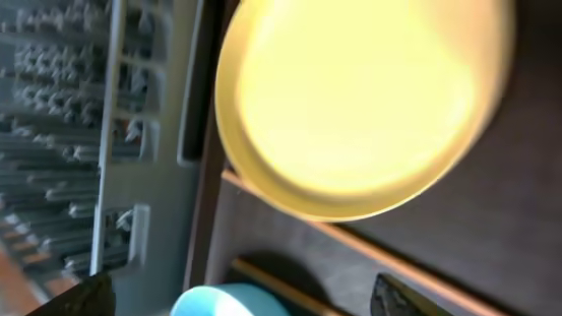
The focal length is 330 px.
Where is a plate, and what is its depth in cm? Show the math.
Location: (364, 91)
Opposite edges: (215, 111), (494, 111)
Span in the image = 494 - 215 = 279 px
Real span ~ 18.3 cm
Distance = focal length * real span / span in the image = 330 * 18.3 / 279 = 21.6 cm
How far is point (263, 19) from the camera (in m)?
0.255
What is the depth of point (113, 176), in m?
0.249
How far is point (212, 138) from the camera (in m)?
0.295
